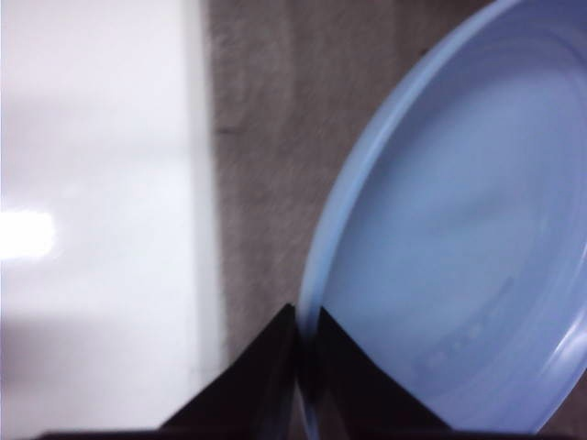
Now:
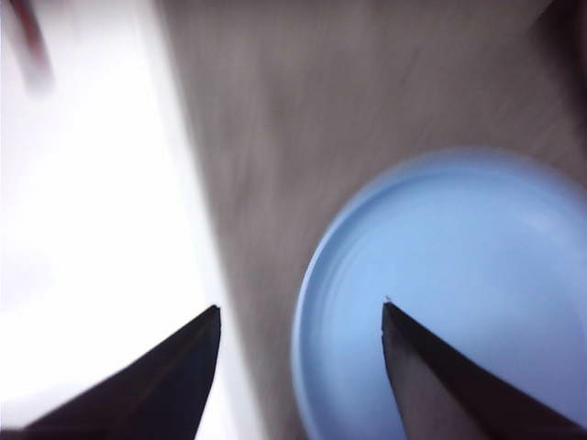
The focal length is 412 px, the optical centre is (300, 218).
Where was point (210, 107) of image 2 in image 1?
[243, 27]
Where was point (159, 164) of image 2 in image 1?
[179, 64]
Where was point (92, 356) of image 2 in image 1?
[63, 239]
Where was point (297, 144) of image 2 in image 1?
[318, 90]
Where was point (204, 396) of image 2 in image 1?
on the gripper
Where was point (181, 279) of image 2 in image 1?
[177, 185]
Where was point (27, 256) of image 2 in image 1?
[11, 114]
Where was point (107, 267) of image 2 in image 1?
[101, 151]
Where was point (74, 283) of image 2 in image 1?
[59, 158]
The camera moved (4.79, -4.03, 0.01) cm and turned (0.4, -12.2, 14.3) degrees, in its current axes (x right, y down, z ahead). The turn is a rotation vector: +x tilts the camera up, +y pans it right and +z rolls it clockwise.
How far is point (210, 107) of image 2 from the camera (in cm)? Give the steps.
Same point in image 1: (243, 27)
Lens distortion: small
With the camera's turn undone = (243, 27) rotated by (-0.4, 12.2, -14.3) degrees = (286, 43)
Parallax in x = 286 - 210 = 76 px
Pixels from centre = 286 - 300 = -14 px
Depth = (focal length * move right - pixels from centre * move ahead) / parallax = (412 * 4.79 - (-14) * 0.01) / 76 = (1973.48 - (-0.14)) / 76 = 1973.62 / 76 = 26.0 cm
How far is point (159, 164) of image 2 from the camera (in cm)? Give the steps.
Same point in image 1: (179, 64)
Lens distortion: small
With the camera's turn undone = (179, 64) rotated by (-0.4, 12.2, -14.3) degrees = (238, 97)
Parallax in x = 238 - 159 = 79 px
Pixels from centre = 238 - 300 = -62 px
Depth = (focal length * move right - pixels from centre * move ahead) / parallax = (412 * 4.79 - (-62) * 0.01) / 79 = (1973.48 - (-0.62)) / 79 = 1974.1 / 79 = 25.0 cm
